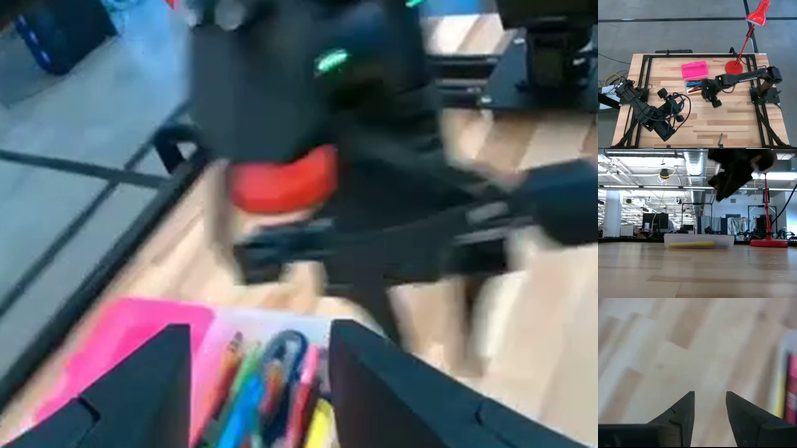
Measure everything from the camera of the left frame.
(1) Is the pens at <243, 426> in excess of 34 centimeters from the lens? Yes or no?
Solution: yes
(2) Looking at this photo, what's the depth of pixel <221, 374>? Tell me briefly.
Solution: Estimated at 51.4 centimeters.
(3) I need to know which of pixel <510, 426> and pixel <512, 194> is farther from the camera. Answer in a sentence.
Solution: The more distant is pixel <512, 194>.
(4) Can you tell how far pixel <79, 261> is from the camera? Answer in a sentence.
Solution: It's about 213.6 centimeters away.
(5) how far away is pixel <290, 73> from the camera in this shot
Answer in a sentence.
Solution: Pixel <290, 73> sits about 21.9 centimeters away.
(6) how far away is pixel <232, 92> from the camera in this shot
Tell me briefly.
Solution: 23.1 centimeters from the camera.
